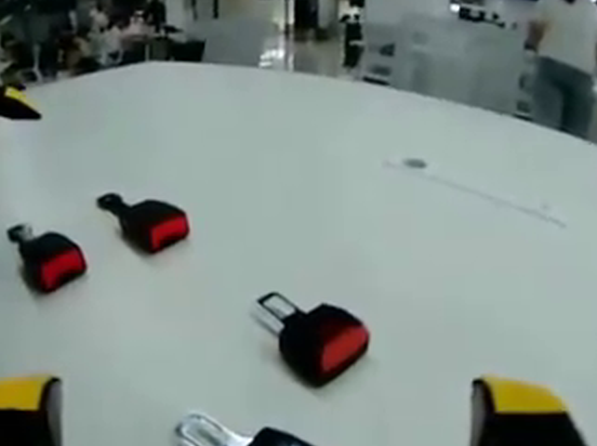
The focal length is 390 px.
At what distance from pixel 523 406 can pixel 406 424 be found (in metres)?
0.154

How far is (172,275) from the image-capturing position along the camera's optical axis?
33.9 centimetres

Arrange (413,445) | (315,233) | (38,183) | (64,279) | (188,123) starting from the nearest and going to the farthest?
(413,445), (64,279), (315,233), (38,183), (188,123)

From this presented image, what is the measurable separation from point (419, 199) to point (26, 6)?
6172 millimetres

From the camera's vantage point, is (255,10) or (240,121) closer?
(240,121)

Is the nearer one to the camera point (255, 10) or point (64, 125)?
point (64, 125)

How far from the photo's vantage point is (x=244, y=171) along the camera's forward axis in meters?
0.559

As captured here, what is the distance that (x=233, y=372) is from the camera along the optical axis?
25.2 cm

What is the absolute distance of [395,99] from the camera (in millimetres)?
1080

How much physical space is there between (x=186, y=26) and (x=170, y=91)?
522.9 centimetres

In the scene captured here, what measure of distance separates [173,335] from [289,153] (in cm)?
41.5

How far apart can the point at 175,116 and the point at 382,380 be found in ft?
2.472

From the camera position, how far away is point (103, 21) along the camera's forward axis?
486.2 centimetres

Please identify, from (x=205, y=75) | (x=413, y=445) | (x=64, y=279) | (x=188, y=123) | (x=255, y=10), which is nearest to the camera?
(x=413, y=445)

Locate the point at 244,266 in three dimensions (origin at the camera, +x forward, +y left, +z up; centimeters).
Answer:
(36.2, 5.0, -4.1)

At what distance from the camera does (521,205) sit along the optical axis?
51.2 centimetres

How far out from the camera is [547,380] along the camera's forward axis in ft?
0.809

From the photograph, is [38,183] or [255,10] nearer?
[38,183]

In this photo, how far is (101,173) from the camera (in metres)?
0.537

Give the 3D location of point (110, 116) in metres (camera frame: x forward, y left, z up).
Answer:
(0.847, 0.450, 0.261)

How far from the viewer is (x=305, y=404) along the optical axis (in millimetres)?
235

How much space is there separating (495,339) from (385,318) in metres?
0.098

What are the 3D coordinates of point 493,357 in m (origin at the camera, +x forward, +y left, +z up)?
(0.271, -0.157, -0.106)
